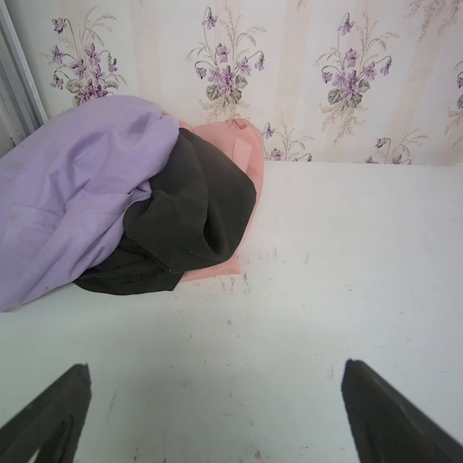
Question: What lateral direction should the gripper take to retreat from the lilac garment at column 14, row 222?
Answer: right

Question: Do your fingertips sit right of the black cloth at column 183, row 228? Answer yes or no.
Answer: Yes.

